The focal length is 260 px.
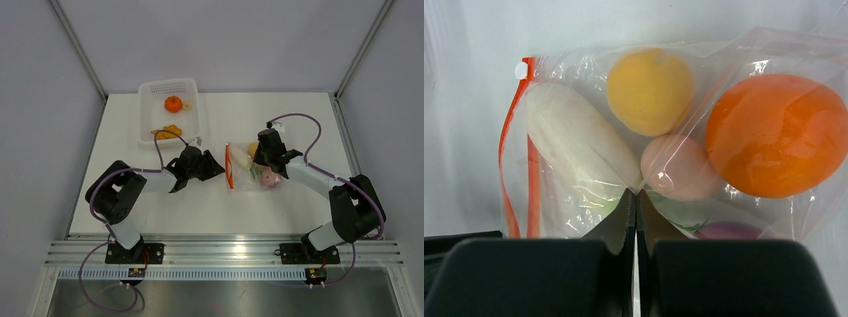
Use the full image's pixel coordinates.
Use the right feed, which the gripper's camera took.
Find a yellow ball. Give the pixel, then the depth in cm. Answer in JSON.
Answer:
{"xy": [650, 89], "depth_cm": 16.3}

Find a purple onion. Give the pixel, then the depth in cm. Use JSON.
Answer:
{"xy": [729, 231], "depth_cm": 17.1}

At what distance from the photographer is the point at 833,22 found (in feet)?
0.581

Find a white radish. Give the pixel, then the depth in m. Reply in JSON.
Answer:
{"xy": [576, 145], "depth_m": 0.181}

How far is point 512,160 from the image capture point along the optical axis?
0.843ft

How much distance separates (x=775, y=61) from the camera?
187mm

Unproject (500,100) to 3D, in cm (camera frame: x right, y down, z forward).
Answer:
(-13.7, -6.0, 25.4)

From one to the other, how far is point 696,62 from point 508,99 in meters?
0.181

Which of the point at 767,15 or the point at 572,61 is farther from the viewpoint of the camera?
the point at 572,61

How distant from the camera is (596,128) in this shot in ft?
0.611

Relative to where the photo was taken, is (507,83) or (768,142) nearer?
(768,142)

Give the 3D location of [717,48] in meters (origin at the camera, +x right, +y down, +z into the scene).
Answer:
(0.060, -0.086, 0.196)

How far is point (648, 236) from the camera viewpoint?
3.19 inches

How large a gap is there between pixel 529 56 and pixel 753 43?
7.64 inches

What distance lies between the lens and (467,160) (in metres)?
0.272

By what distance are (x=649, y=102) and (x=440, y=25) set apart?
25.5 centimetres

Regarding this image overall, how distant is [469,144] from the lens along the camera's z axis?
0.882 ft

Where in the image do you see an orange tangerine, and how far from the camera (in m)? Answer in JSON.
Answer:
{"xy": [775, 135], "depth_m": 0.135}

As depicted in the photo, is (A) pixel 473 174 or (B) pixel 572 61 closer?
(B) pixel 572 61

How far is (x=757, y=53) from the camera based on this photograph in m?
0.189

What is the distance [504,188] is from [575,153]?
5.02 inches
